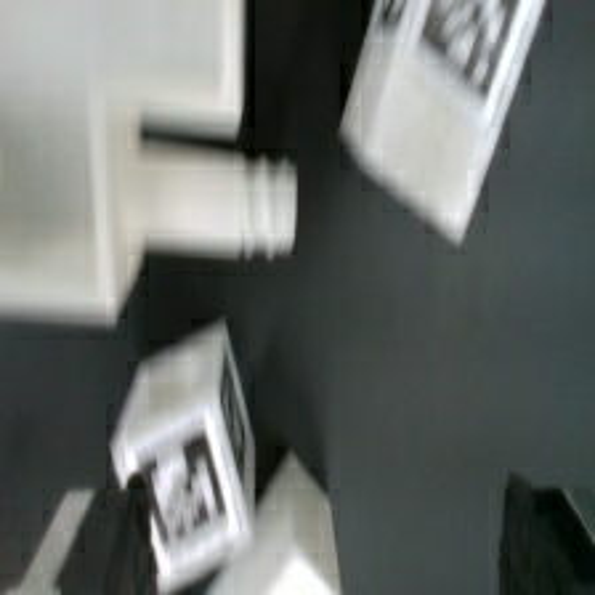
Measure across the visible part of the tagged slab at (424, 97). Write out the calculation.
True size: about 4.0 cm
Edge pixels: (356, 75), (503, 123)
Size in pixels = sqrt((503 - 356)^2 + (123 - 75)^2) = 155 px
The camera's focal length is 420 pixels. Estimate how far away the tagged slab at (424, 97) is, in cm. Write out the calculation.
Depth = focal length * true size / size in pixels = 420 * 4.0 / 155 = 10.8 cm
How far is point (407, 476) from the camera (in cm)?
16.1
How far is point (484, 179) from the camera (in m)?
0.14
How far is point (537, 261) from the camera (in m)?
0.15
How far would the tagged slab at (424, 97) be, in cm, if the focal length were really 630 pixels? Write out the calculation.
Depth = focal length * true size / size in pixels = 630 * 4.0 / 155 = 16.3 cm
